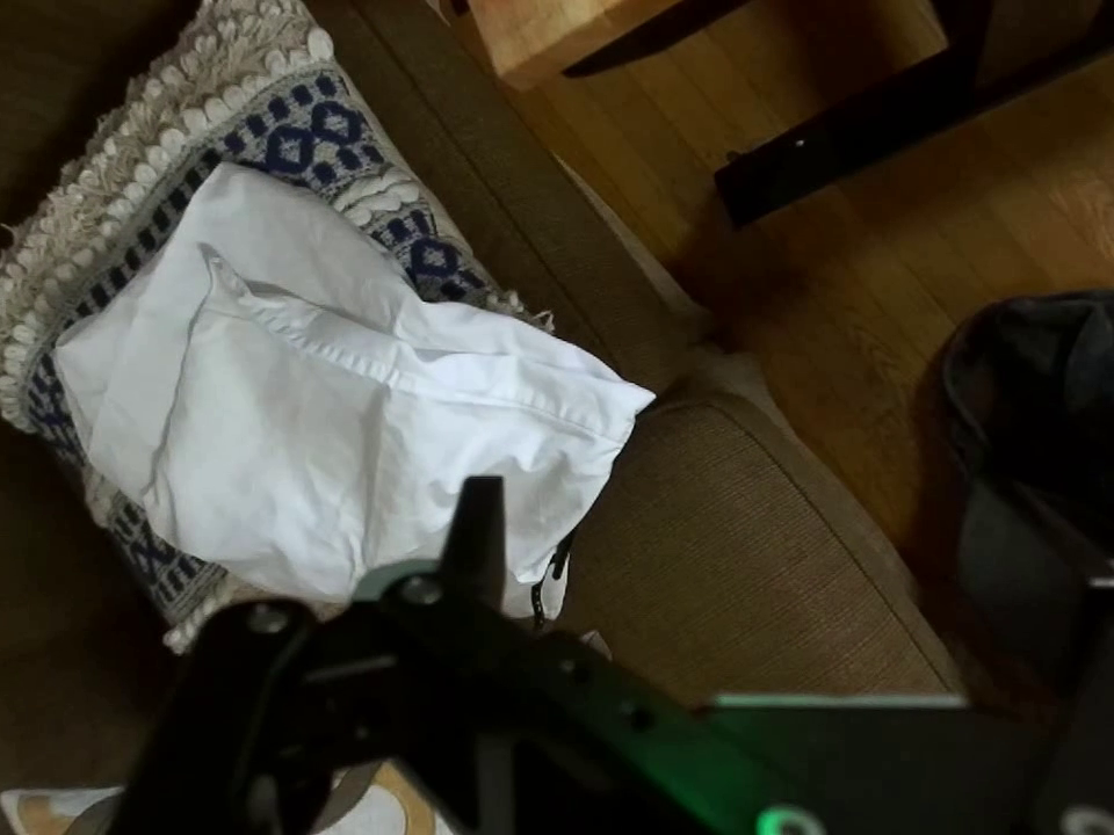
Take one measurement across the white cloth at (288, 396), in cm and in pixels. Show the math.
Physical size ≈ 33.1 cm
Endpoints: (117, 297), (553, 549)
Size in the image = sqrt((553 - 117)^2 + (549 - 297)^2) = 504 px
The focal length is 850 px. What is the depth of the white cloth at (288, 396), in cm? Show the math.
Distance = focal length * physical size / size in the image = 850 * 33.1 / 504 = 55.8 cm
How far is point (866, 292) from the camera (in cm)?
103.4
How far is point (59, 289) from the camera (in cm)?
67.4
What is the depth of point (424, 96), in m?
0.712
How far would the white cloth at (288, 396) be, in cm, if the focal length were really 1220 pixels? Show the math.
Distance = focal length * physical size / size in the image = 1220 * 33.1 / 504 = 80.1 cm
